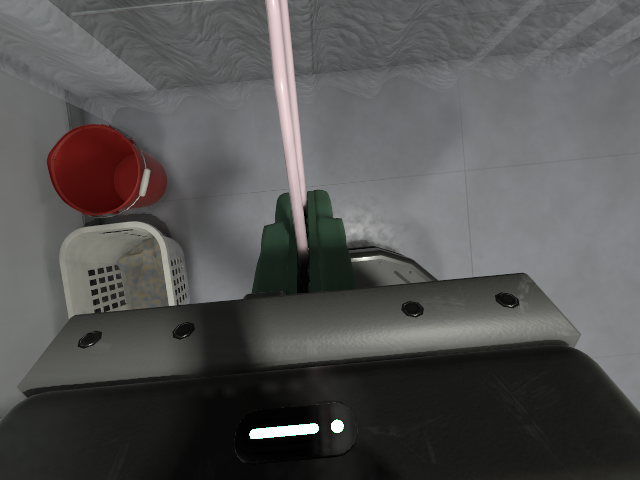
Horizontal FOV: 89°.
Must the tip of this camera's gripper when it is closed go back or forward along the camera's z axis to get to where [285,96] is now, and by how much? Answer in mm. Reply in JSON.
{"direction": "back", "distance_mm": 77}

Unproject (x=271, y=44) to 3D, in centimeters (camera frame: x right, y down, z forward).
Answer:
(-1.3, -5.1, 8.5)

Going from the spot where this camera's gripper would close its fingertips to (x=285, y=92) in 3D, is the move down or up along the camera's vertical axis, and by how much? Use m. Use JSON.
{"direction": "up", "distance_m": 0.023}

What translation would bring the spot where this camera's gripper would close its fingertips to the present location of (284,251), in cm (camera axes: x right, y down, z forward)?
(-0.5, 2.0, -4.8)

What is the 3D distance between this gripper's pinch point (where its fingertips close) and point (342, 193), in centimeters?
112.9

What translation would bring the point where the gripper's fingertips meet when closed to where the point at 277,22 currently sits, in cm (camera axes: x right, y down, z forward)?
(-0.3, -4.1, -7.9)

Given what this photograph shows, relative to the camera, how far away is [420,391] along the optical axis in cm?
5.5

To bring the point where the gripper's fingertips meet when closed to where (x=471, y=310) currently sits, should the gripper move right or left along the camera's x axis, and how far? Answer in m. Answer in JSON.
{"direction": "right", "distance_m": 0.040}

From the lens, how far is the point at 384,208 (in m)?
1.280

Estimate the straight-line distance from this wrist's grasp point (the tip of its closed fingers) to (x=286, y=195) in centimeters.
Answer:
1.4

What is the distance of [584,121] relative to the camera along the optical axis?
4.149 ft

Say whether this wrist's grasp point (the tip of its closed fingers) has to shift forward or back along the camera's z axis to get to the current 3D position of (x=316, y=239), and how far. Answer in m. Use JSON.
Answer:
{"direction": "back", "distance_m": 0.042}

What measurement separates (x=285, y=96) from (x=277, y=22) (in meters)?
0.018

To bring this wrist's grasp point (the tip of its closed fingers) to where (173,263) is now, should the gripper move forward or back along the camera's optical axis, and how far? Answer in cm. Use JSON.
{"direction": "forward", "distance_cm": 97.1}

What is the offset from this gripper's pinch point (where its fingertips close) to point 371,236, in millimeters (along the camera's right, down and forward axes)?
(211, 2, 1123)

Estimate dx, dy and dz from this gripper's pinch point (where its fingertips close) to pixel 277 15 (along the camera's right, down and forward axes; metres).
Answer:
(-0.003, -0.043, -0.079)

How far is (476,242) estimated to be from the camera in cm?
128.9

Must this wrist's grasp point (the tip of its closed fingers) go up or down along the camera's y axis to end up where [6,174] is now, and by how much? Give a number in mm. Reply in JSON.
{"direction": "up", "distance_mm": 169}
